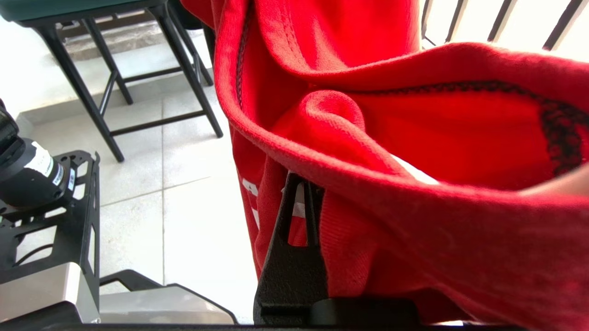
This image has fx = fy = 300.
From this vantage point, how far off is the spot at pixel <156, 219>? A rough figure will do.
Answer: 40 in.
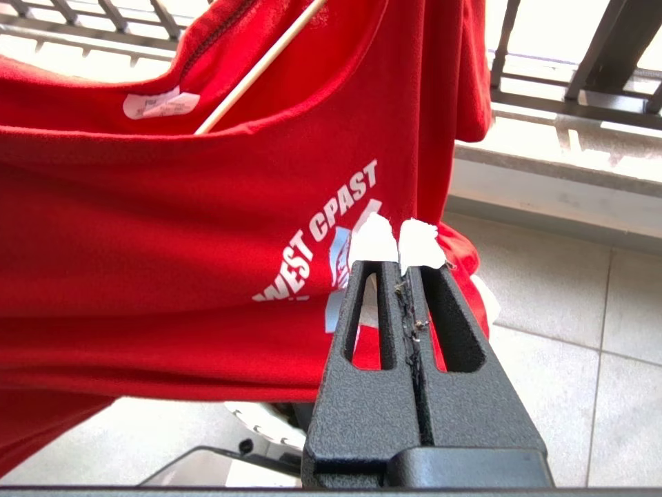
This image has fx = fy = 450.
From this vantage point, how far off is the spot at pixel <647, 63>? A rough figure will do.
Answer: 27 in.
